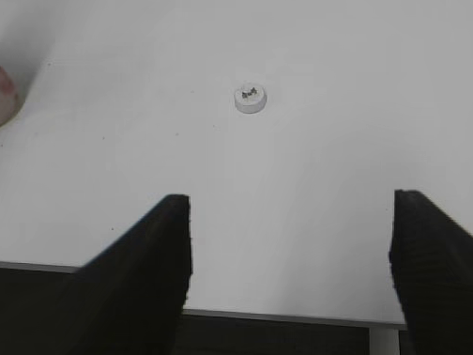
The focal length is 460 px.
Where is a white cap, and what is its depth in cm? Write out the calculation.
Position in the image: (251, 96)
Edge pixels: (235, 98), (267, 98)
Span in the image = 267 − 235 = 32 px
Actual span ≈ 2.9 cm
Depth = focal length × actual span ÷ span in the image = 460 × 2.9 ÷ 32 = 41.7 cm
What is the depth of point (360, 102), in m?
0.425
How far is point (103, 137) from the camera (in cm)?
40.9
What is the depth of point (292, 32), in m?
0.477
